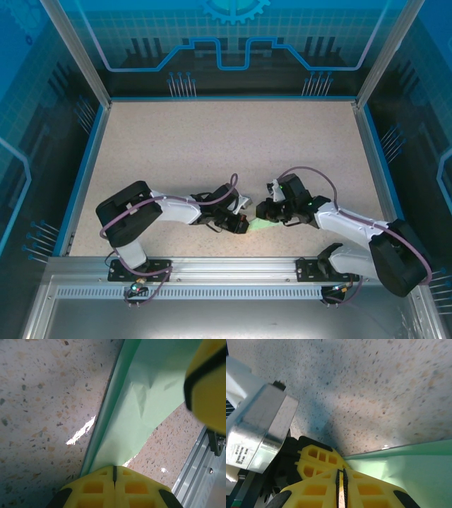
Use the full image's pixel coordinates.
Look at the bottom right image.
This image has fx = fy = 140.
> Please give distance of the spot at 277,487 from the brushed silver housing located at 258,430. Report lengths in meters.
0.080 m
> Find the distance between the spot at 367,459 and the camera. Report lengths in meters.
0.138 m
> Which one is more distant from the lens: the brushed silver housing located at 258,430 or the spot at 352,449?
the spot at 352,449
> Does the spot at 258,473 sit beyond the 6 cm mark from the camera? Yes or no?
yes
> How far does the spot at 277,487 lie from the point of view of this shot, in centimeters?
12.2 cm
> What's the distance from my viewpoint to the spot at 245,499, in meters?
0.094 m
